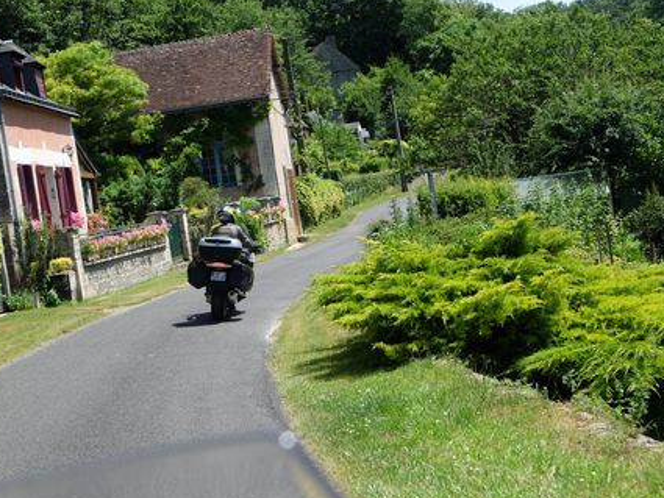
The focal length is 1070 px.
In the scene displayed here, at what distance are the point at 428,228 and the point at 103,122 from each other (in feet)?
73.4

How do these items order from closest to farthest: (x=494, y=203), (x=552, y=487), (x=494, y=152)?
(x=552, y=487), (x=494, y=203), (x=494, y=152)

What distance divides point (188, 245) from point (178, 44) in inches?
632

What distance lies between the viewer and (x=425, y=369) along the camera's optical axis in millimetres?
10048

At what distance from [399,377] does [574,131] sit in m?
18.3

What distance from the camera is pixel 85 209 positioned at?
32.6 m

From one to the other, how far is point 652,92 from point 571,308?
82.5ft

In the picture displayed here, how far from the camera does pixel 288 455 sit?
157 cm

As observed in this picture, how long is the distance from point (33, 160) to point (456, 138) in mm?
14765

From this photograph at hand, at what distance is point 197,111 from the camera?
4068 centimetres

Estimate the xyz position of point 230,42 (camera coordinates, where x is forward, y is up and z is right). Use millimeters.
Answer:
(43183, 8330, -4102)

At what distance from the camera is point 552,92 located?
34390 millimetres

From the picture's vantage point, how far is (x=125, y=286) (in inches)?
1037

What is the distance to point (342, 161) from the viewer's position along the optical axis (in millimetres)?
72528

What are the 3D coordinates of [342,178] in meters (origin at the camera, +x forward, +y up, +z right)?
(65.70, 4.30, 0.66)

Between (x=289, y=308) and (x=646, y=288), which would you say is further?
(x=289, y=308)

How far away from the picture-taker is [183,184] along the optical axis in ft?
121

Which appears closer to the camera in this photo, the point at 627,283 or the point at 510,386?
the point at 510,386

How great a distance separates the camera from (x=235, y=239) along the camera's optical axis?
1677 cm

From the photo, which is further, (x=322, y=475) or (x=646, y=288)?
(x=646, y=288)

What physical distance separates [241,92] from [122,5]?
17693mm

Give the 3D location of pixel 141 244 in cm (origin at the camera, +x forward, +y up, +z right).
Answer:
(2790, 12, -500)

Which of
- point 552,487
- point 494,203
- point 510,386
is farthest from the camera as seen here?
point 494,203
